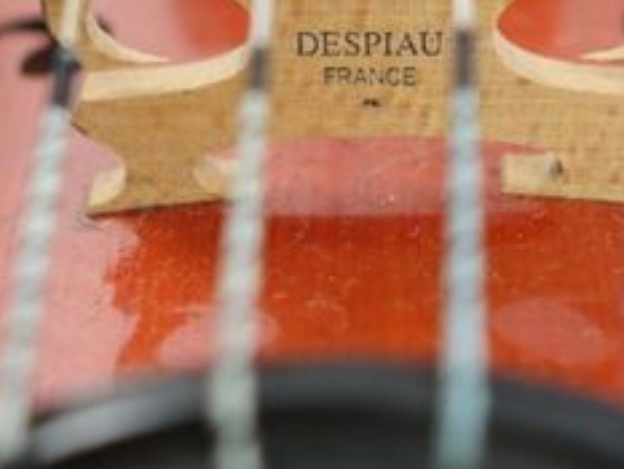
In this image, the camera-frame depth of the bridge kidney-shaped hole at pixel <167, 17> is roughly 20.8 cm.
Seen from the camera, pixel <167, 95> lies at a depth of 17.8 cm.
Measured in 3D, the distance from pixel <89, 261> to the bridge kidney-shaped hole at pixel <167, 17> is 3.6 cm.
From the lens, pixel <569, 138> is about 17.9 cm away.
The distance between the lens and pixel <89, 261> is 17.5 cm.
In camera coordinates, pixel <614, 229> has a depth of 17.8 cm.
